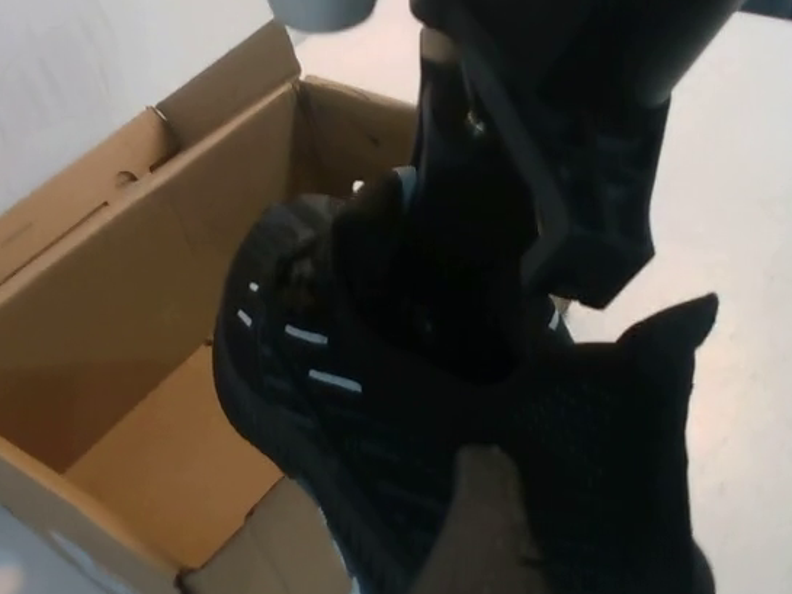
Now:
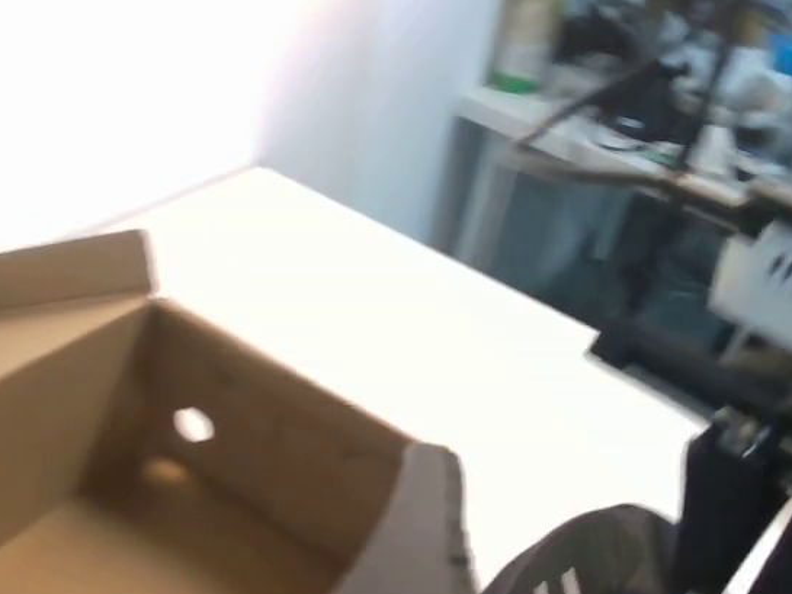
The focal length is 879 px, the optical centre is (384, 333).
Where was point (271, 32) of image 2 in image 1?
out of view
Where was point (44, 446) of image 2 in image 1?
[242, 231]
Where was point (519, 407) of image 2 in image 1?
[705, 118]
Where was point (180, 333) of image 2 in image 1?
[330, 106]
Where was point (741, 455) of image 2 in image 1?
moved
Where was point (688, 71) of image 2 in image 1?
out of view
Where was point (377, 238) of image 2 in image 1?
out of view
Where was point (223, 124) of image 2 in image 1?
out of view
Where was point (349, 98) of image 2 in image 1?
out of view
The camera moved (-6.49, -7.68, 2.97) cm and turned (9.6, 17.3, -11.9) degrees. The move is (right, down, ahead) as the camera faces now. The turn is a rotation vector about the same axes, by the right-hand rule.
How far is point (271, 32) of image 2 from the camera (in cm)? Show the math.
Match in image 1: out of view, so can't triangulate
Depth by eye ~ 93.0 cm
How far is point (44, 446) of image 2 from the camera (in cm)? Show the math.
Match in image 1: (242, 231)
Lens distortion: small
With the camera's turn undone = (242, 231) rotated by (-9.6, -17.3, 11.9) degrees = (-38, 317)
Disparity in y = 317 - 446 = -129 px
Pixels from centre = 317 - 333 = -16 px
Depth = (focal length * move down - pixels from centre * move ahead) / disparity = (879 * (-7.68) - (-16) * 2.97) / (-129) = (-6750.72 - (-47.52)) / (-129) = -6703.2 / (-129) = 52.0 cm
